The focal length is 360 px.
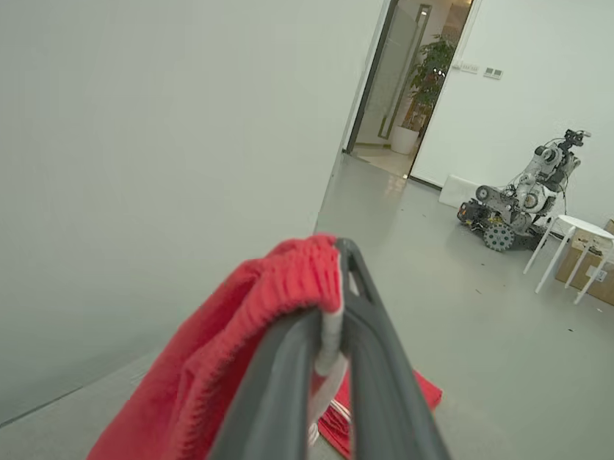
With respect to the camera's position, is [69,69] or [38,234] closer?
[69,69]

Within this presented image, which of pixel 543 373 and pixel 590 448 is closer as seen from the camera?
pixel 590 448

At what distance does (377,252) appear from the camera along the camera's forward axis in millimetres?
2066

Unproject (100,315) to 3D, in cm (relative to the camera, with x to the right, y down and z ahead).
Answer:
(-39.4, 16.3, 69.0)

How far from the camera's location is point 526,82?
10.229 ft

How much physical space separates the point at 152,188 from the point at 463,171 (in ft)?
11.52

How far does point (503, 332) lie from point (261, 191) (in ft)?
4.47

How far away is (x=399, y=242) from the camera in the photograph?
227.4 cm

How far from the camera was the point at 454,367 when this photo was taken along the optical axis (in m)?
1.32

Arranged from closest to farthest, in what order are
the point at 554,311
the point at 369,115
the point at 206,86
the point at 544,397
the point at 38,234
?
the point at 38,234
the point at 206,86
the point at 544,397
the point at 554,311
the point at 369,115

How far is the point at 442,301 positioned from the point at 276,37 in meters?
1.45

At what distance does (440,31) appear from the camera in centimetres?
398.9

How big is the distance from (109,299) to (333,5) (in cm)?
78.6

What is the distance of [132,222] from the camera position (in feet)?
2.17

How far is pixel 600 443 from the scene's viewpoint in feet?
3.68

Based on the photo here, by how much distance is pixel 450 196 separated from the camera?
345.4 cm

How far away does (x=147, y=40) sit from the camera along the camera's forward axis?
53.6 cm

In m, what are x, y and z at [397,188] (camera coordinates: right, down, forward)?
(0.889, -0.404, 3.480)

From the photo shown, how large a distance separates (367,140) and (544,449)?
399.7 cm

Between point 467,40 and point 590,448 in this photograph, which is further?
point 467,40

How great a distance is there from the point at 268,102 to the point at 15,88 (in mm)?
468

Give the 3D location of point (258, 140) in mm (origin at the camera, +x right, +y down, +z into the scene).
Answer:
(-112, -208, 833)

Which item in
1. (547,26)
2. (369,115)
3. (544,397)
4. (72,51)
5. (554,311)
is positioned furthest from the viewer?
(369,115)
